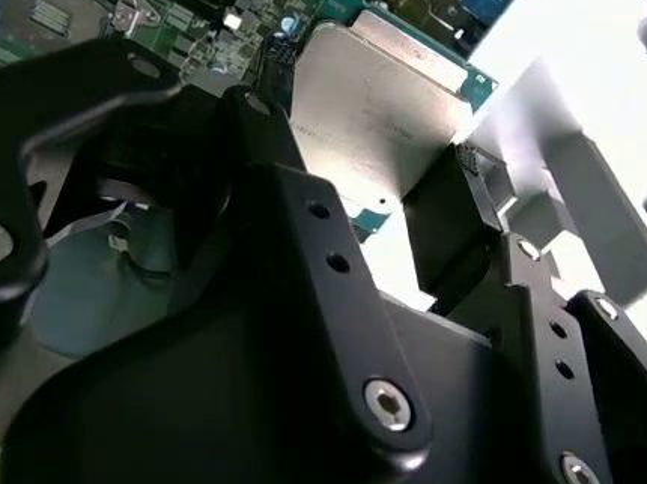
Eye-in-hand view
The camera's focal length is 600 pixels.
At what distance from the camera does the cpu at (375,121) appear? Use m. 0.15 m
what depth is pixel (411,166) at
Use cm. 16 cm
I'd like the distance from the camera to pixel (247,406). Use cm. 7 cm
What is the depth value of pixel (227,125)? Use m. 0.11 m
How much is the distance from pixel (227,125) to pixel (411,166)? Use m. 0.06 m
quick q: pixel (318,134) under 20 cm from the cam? Yes
